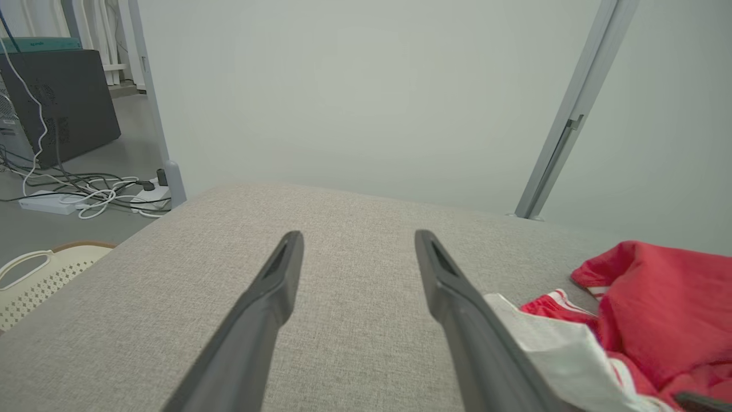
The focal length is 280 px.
What's the distance to the spot at pixel (206,177) from the camera position?
[A] 41.8 centimeters [B] 82.4 centimeters
B
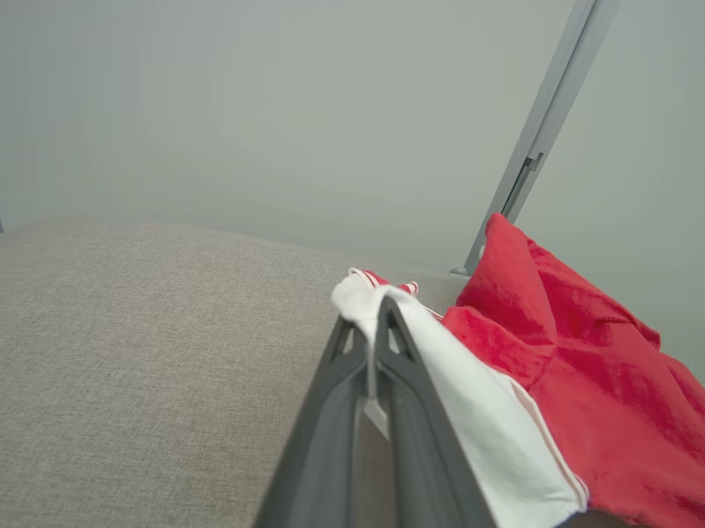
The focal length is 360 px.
What's the distance to the spot at pixel (588,209) from the camera position?
[A] 26.0 centimeters [B] 70.4 centimeters [C] 115.8 centimeters [D] 42.8 centimeters
B
